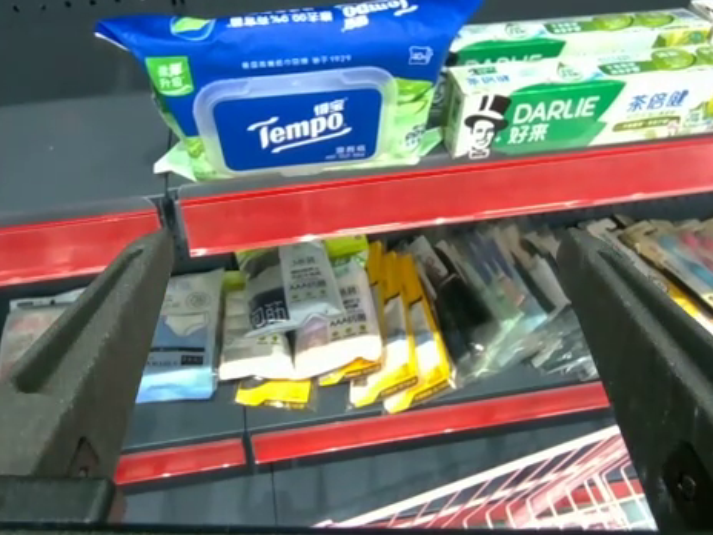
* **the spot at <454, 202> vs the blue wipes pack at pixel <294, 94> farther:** the spot at <454, 202>
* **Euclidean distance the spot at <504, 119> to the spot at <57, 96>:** 36 cm
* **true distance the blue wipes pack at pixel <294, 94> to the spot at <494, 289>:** 51 cm
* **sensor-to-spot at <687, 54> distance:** 36 cm
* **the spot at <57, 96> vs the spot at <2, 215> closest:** the spot at <2, 215>
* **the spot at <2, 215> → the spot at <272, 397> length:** 42 cm
